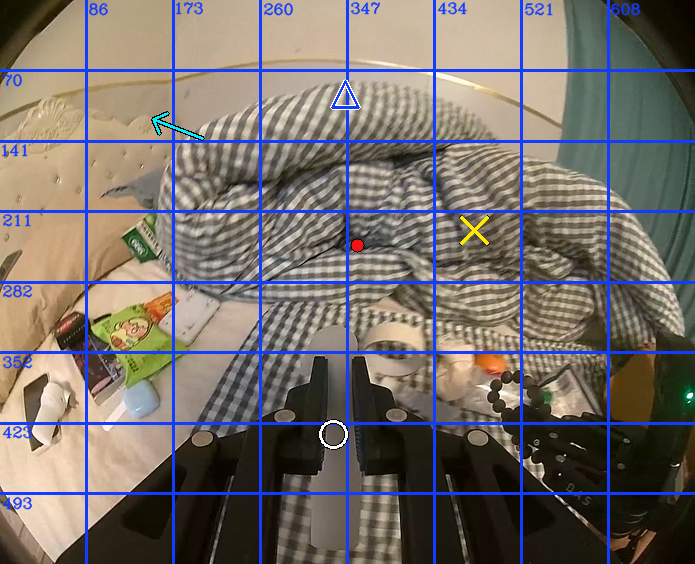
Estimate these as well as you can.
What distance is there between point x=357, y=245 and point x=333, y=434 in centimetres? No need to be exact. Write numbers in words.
forty-one centimetres

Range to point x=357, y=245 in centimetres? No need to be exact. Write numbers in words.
forty-nine centimetres

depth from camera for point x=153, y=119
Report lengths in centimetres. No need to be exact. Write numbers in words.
eighty-eight centimetres

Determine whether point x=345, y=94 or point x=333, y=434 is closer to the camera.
point x=333, y=434

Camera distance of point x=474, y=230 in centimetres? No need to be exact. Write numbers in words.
thirty-seven centimetres

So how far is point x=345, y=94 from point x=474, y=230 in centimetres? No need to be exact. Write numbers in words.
twenty-eight centimetres

